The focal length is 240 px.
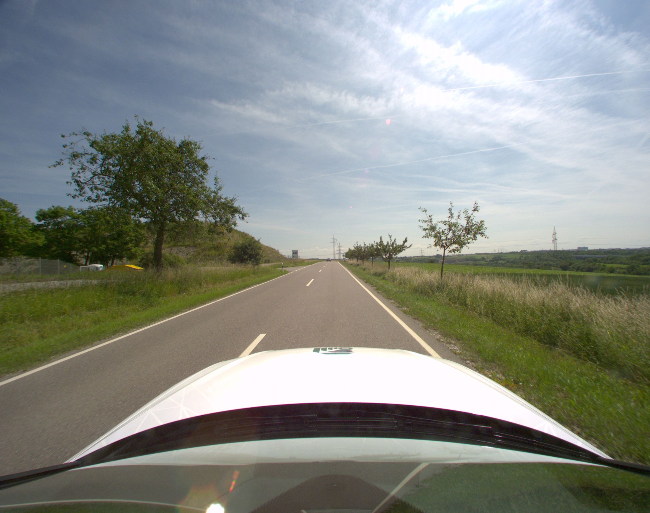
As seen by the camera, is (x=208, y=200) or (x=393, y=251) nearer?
(x=208, y=200)

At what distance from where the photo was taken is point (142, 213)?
32.1 ft

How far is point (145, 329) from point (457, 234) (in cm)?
1220

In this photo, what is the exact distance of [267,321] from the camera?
5.88 meters

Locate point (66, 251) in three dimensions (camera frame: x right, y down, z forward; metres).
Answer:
(-39.46, -0.47, 36.54)

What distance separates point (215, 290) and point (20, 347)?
305 inches

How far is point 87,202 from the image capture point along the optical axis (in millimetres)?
9120

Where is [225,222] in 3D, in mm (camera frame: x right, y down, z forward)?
(-5348, -1647, 12547)

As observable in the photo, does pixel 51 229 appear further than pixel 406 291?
Yes

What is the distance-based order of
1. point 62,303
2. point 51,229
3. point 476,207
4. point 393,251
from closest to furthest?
point 62,303, point 476,207, point 393,251, point 51,229

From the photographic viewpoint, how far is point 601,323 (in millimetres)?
4551

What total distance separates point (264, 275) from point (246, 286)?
8410 mm

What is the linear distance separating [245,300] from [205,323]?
3.19 m

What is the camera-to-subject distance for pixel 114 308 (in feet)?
25.1

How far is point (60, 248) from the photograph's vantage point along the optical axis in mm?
35280

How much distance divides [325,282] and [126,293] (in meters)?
9.20

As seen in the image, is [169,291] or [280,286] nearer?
[169,291]

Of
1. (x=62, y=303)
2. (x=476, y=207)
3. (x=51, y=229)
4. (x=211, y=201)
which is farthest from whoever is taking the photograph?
(x=51, y=229)

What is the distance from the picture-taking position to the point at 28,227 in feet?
140

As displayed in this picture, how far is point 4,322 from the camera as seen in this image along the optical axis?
5.38 m

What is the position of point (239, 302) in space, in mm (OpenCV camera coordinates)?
(-3250, 1670, 8730)

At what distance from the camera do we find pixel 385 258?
2404cm

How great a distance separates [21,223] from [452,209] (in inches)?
2658
